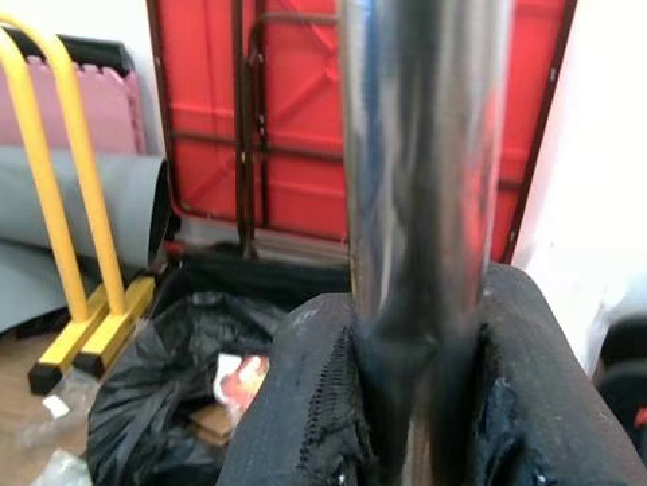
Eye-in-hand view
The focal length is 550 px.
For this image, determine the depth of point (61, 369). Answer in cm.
about 118.0 centimeters
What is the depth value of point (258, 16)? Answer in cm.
about 107.9 centimeters
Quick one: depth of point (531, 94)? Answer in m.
about 1.033 meters
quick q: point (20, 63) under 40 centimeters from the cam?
no
